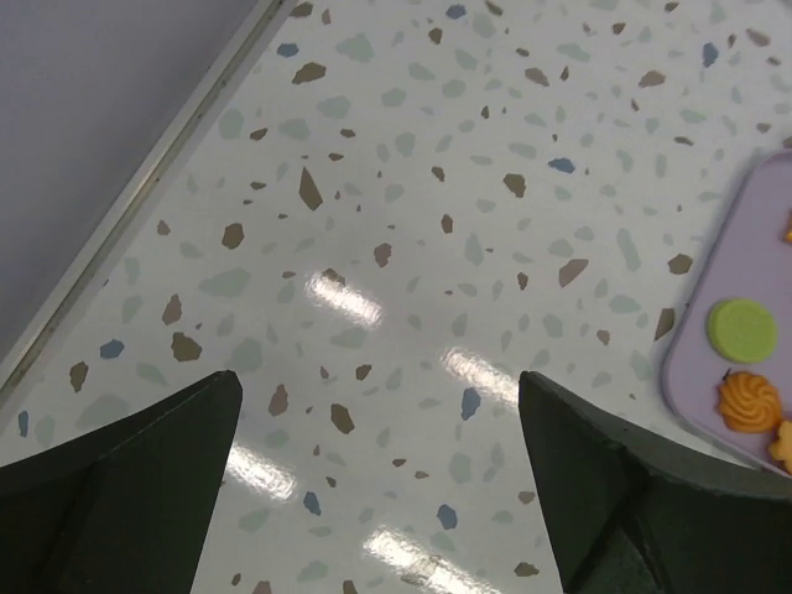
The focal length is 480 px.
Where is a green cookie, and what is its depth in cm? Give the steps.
Pixel: (740, 328)
Edges: (741, 298), (741, 361)
Apparent size = 361 − 298 = 63 px
Physical size ≈ 4.4 cm
Distance from the camera = focal length × physical size ÷ apparent size = 480 × 4.4 ÷ 63 = 33.5 cm
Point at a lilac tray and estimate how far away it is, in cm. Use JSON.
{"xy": [749, 265], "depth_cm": 34.1}
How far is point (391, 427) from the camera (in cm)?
31.5
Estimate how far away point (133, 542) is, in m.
0.089
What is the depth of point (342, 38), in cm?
36.0
